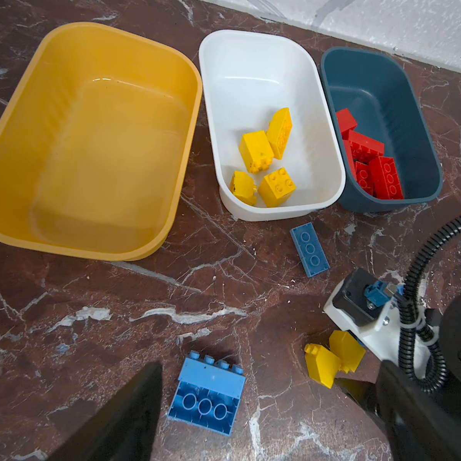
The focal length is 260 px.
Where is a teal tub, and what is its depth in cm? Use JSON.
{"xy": [372, 87], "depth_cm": 46.3}
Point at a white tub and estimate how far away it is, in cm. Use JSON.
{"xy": [253, 72], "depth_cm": 39.9}
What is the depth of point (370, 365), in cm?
33.6
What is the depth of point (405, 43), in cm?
57.2
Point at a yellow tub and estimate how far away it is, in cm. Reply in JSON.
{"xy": [93, 160], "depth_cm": 30.7}
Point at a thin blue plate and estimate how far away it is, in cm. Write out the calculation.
Location: (309, 249)
Edge pixels: (300, 225), (319, 273)
Size in the image = √((319 − 300)² + (273 − 225)²) = 52 px
Real size ≈ 6.5 cm
Depth = focal length × real size ÷ size in the image = 260 × 6.5 ÷ 52 = 32.5 cm
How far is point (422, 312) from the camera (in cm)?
18.7
